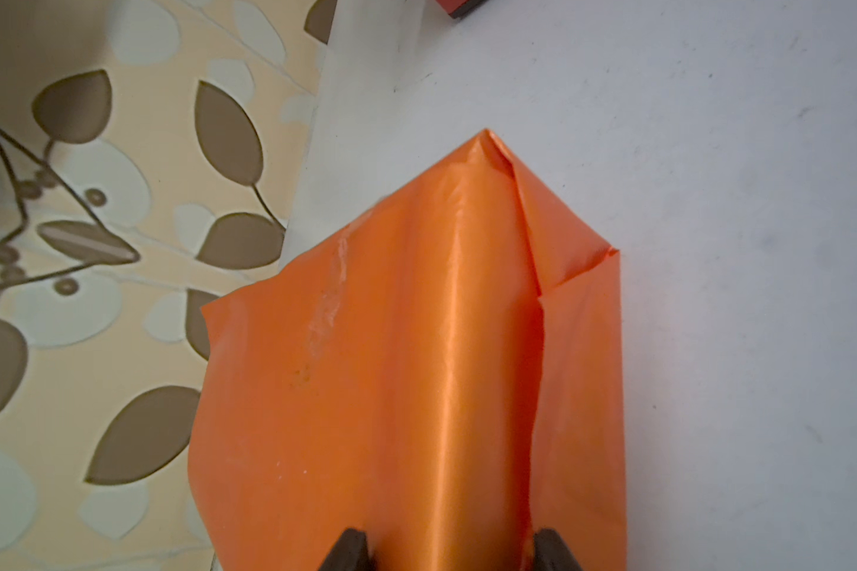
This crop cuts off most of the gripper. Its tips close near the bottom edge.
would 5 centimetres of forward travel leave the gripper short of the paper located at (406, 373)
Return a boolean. false
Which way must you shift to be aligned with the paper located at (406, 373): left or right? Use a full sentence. The paper located at (406, 373) is positioned to the gripper's left.
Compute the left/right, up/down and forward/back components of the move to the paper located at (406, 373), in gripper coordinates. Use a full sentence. Using the gripper's own axes, the move from the fingertips to the paper located at (406, 373) is 1.0 centimetres left, 3.3 centimetres up and 2.3 centimetres forward.
